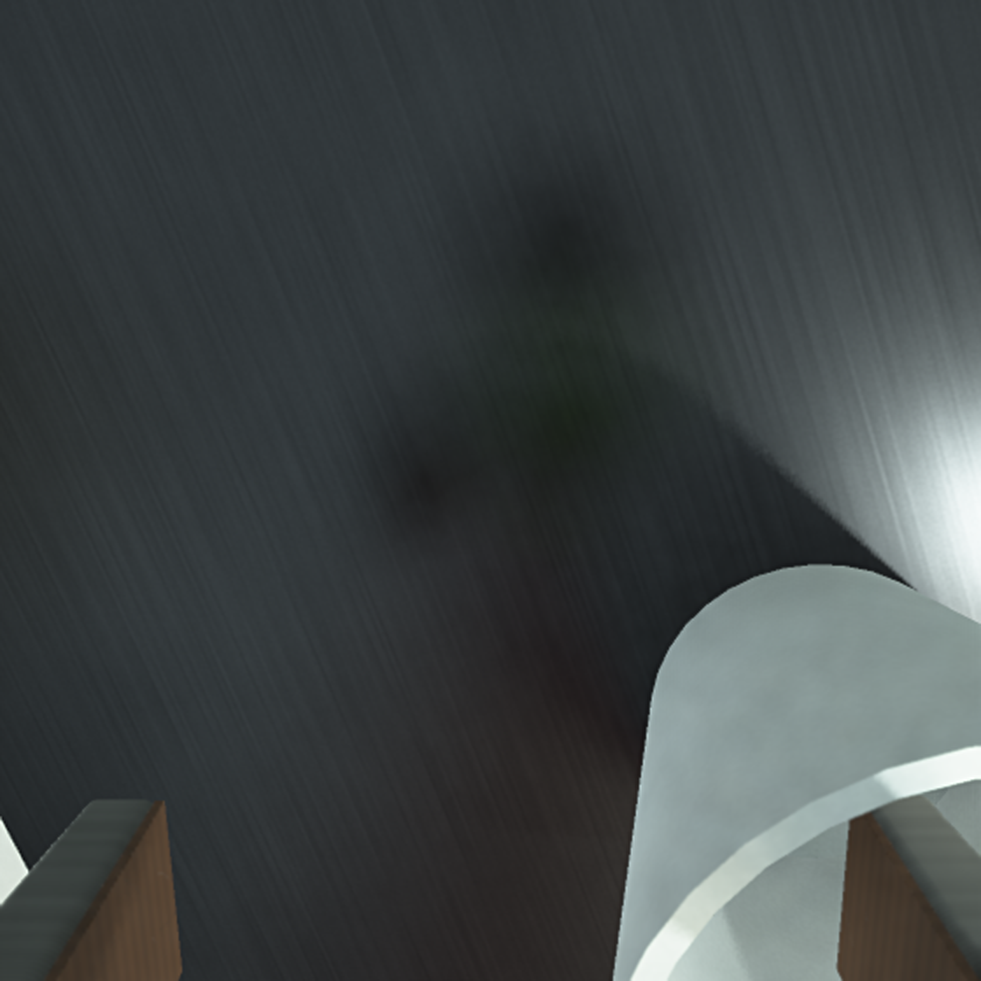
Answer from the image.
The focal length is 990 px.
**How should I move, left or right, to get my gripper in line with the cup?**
right

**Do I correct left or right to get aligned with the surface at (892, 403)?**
right

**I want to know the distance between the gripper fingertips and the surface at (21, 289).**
128 mm

